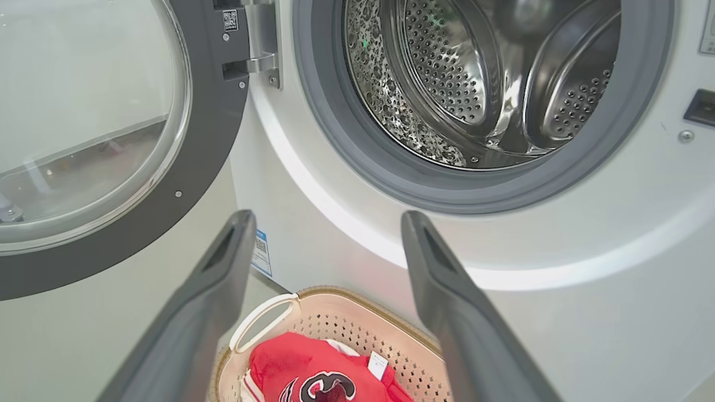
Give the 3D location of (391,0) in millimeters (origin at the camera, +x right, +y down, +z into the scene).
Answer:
(57, -338, 620)

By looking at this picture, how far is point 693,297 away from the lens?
10.93 inches

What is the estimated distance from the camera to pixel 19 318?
53.9 cm

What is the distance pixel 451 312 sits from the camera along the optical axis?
7.5 centimetres

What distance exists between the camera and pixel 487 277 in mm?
378

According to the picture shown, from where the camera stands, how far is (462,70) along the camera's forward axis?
64.3 centimetres

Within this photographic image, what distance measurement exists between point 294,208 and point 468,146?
14.54 inches

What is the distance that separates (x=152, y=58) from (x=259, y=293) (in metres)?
0.433

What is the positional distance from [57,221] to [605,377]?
1.631 ft

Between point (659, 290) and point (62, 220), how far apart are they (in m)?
0.475

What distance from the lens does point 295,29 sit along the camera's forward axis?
372mm

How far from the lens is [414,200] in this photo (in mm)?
390

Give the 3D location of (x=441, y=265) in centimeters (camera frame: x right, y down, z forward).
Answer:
(1.8, 1.4, 8.4)

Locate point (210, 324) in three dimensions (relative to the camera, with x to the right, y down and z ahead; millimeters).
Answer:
(-27, 23, 67)

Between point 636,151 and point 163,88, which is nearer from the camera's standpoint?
point 636,151

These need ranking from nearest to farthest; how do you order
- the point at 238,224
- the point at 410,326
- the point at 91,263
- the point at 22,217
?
1. the point at 238,224
2. the point at 22,217
3. the point at 91,263
4. the point at 410,326

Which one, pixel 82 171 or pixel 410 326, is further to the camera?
pixel 410 326

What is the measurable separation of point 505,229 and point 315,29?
0.882ft

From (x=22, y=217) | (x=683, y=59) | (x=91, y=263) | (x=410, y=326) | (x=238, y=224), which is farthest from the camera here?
(x=410, y=326)

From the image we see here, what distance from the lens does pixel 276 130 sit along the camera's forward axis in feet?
1.481

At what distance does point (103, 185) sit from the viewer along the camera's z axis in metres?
0.309

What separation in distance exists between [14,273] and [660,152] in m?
0.512

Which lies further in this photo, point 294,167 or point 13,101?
point 294,167
